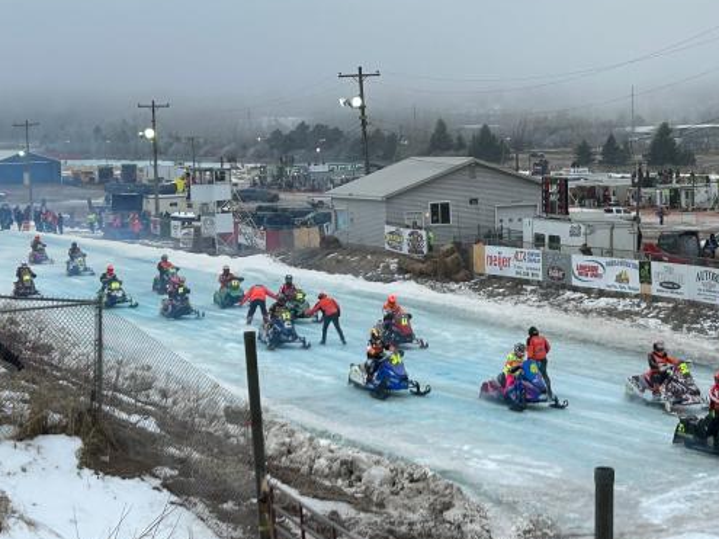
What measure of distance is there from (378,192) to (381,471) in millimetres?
32645

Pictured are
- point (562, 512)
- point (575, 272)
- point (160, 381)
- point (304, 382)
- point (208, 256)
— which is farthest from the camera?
point (208, 256)

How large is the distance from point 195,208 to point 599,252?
131ft

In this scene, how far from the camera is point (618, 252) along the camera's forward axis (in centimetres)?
3841

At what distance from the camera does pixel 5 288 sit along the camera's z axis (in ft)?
141

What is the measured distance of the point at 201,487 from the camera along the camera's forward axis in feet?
41.6

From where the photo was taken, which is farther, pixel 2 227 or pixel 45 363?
pixel 2 227

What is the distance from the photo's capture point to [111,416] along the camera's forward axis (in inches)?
540

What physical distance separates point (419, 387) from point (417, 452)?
4429mm

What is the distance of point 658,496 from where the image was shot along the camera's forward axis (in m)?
15.6

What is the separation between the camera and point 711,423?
17539 mm

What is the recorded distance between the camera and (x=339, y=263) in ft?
149

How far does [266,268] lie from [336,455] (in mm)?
30046

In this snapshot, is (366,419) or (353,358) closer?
(366,419)

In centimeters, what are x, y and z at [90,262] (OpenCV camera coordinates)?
(-1127, -34, 5021)

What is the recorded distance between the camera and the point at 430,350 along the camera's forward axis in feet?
91.8

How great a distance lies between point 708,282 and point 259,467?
22031 mm

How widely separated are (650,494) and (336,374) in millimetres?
10414

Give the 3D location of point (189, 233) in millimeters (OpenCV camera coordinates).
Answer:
(-8230, -1796, 57509)

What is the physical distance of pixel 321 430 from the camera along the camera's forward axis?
1987cm

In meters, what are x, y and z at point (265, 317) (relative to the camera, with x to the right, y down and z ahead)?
(-2.27, 1.16, 28.60)

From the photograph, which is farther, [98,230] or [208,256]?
[98,230]

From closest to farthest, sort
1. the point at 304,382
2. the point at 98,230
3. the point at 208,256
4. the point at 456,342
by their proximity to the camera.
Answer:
the point at 304,382
the point at 456,342
the point at 208,256
the point at 98,230
